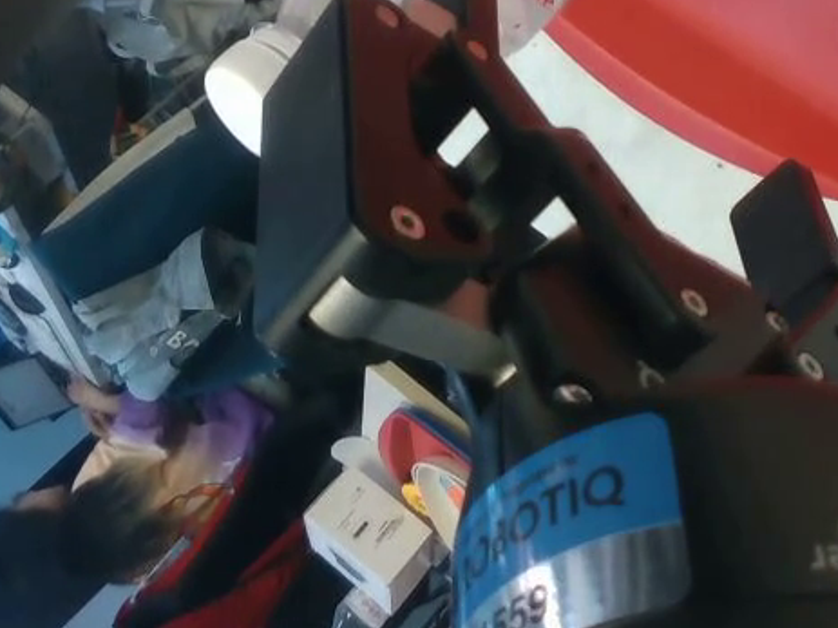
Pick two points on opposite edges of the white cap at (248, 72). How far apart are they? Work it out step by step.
True span ≈ 2.8 cm
Opposite edges: (228, 128), (266, 26)
Span in the image = √((266 - 228)² + (128 - 26)²) = 109 px
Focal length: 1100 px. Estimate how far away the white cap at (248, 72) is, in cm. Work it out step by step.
Distance from the camera = focal length × true span / span in the image = 1100 × 2.8 / 109 = 28.3 cm
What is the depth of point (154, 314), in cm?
201.4
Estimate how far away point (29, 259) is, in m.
2.332
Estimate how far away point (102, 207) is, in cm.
204.7
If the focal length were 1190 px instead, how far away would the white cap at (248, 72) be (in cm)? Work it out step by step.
Distance from the camera = focal length × true span / span in the image = 1190 × 2.8 / 109 = 30.6 cm
